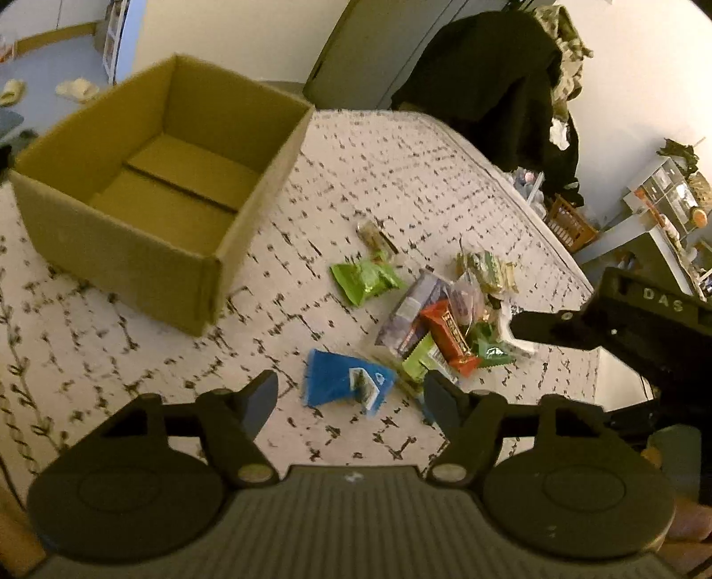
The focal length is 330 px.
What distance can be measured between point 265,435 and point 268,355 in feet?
0.195

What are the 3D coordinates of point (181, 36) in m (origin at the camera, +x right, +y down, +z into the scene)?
(-0.639, -0.964, 0.811)

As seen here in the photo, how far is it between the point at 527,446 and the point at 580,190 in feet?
3.225

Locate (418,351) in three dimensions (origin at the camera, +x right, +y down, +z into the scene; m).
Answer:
(0.050, 0.042, 0.251)

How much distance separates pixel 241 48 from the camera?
3.421 feet

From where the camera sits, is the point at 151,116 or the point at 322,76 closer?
the point at 151,116

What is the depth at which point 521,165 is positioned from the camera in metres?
0.737

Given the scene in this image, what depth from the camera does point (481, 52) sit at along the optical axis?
21.47 inches

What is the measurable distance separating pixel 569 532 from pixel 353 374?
0.185 m

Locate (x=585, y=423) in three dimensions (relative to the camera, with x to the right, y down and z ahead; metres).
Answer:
(0.063, 0.034, 0.069)

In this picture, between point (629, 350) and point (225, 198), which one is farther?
point (225, 198)

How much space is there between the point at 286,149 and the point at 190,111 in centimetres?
14.8

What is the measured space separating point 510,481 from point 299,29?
1666 millimetres

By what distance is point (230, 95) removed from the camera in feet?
0.829

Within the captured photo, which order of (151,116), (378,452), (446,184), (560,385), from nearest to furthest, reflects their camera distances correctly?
(378,452), (151,116), (560,385), (446,184)

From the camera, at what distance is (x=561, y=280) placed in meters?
0.523

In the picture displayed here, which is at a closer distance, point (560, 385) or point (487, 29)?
point (560, 385)

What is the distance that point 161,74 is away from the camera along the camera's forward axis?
21.4 centimetres

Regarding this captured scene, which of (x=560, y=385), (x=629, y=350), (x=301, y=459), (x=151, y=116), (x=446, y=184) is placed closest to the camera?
(x=629, y=350)

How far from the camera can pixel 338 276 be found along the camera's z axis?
0.290m

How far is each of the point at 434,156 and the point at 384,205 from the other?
223mm

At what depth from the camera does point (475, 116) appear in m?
0.615

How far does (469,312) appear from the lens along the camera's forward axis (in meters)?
0.285
